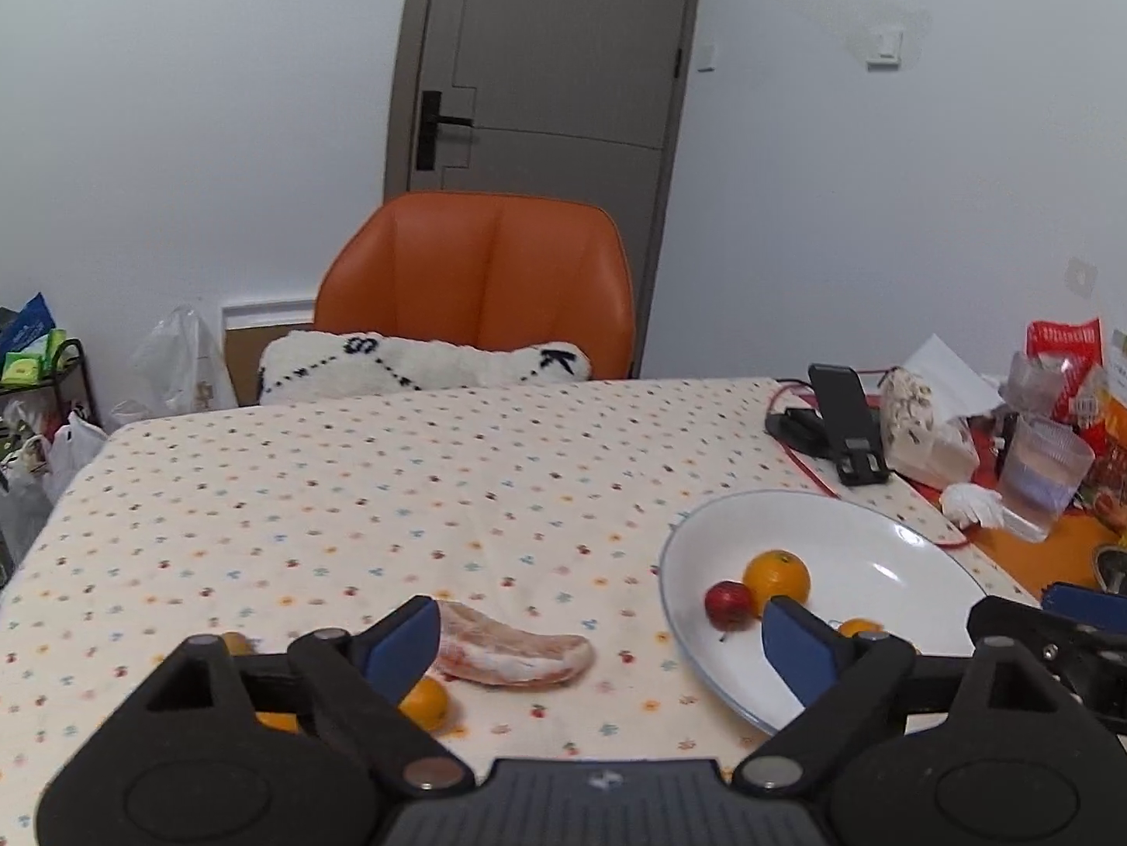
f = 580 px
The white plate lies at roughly 346 mm from the camera.
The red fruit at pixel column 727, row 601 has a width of 25 mm.
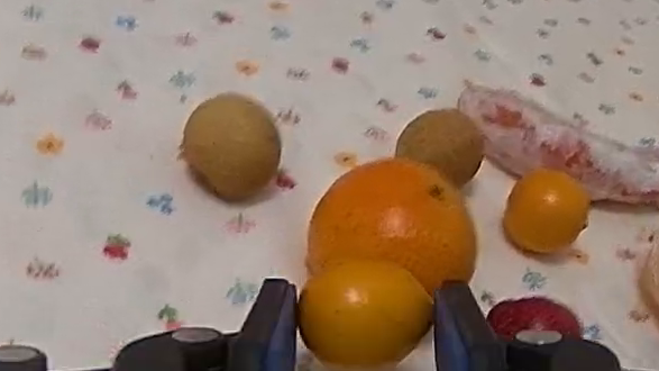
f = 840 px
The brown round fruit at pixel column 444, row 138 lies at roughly 250 mm from the camera.
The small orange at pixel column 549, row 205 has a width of 25 mm.
